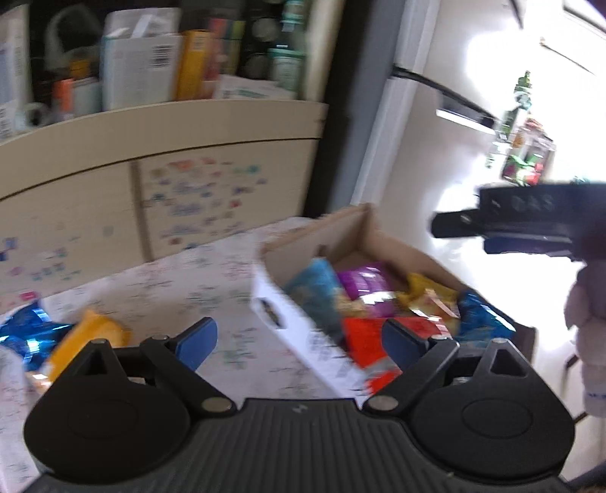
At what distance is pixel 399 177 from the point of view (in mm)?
433

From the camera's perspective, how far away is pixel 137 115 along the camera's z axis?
233mm

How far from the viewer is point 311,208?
0.575 m

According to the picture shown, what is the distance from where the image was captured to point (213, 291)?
1.084ft

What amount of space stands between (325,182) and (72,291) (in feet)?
1.538

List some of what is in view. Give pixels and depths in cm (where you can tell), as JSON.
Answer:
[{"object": "cardboard box", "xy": [364, 235], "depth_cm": 40.3}, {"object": "blue packet", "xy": [27, 334]}, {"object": "printed cloth", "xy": [189, 296], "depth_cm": 31.8}, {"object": "orange packet", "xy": [87, 338]}]

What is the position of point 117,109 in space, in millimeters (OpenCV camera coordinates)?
(-188, -149, 219)

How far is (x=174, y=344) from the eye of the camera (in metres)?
0.097

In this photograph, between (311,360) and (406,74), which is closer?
(311,360)

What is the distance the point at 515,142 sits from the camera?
258.0 centimetres

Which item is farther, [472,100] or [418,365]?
[472,100]

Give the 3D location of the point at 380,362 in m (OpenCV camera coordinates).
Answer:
(0.059, 0.080, 0.191)

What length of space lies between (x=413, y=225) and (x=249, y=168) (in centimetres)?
38.5

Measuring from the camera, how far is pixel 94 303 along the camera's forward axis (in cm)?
27.7

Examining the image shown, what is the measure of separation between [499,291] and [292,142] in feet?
3.510

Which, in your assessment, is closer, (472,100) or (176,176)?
(176,176)

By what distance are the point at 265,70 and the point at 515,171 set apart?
11.826 ft

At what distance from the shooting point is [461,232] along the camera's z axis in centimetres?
15.2
